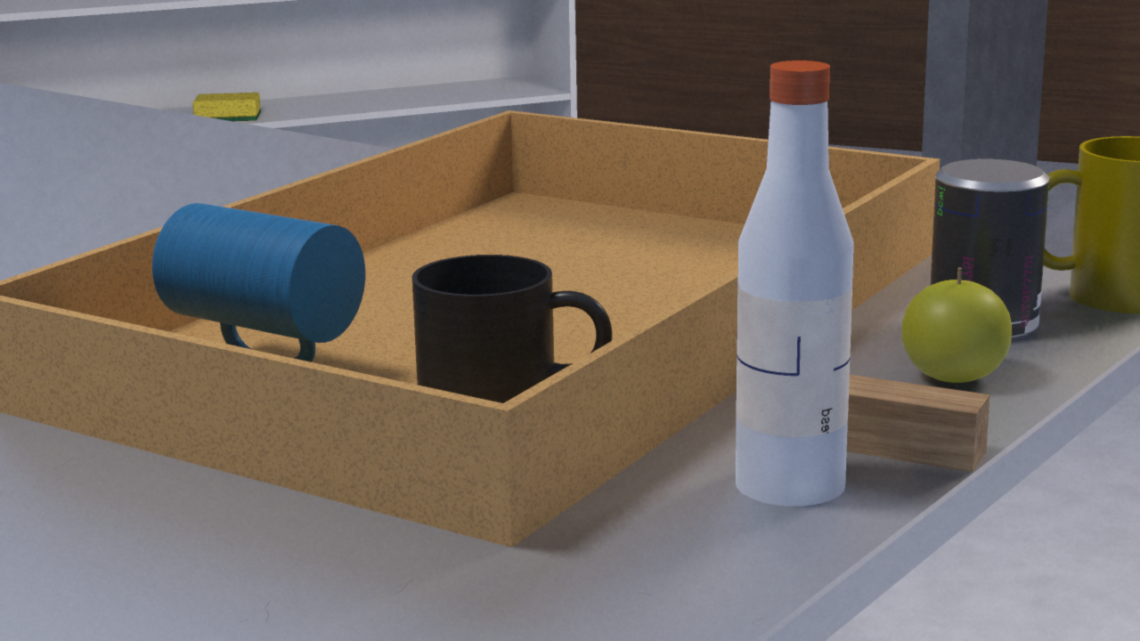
Input: Tell me the distance from the viewpoint to the block at (917, 423).
Output: About 977 millimetres.
Input: Tell me the distance from the viewpoint to the mug at (491, 327).
Output: About 1026 millimetres.
Input: Tell me the distance from the viewpoint to the spot at (620, 636).
Output: About 803 millimetres.
Input: Tell me the distance from the viewpoint to the spot at (643, 166).
Output: About 1484 millimetres.
Input: Tell me the distance from the viewpoint to the spot at (72, 558).
Output: About 890 millimetres.
Input: Tell me the distance from the viewpoint to the spot at (311, 184).
Output: About 1324 millimetres.
Input: What is the depth value of the spot at (629, 96)?
Output: 5006 millimetres, roughly.
Input: What's the distance from my viewpoint to the spot at (1099, 60)?
Output: About 4447 millimetres.
